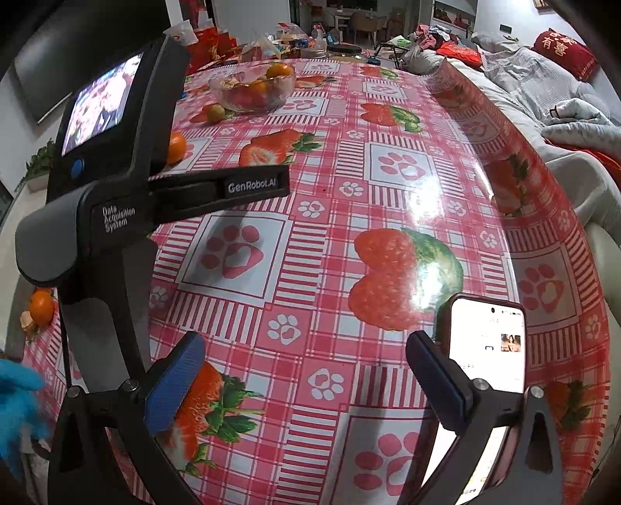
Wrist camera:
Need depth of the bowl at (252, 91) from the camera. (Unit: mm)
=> 233 millimeters from the camera.
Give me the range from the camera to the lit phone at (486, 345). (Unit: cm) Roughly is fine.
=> The lit phone at (486, 345) sits about 11 centimeters away.
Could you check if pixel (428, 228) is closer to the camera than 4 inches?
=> nope
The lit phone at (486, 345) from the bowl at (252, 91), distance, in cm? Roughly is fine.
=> Best guess: 34 centimeters.
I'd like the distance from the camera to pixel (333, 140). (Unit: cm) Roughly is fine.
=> It's roughly 23 centimeters from the lens.
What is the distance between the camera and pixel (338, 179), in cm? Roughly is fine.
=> That's 20 centimeters.
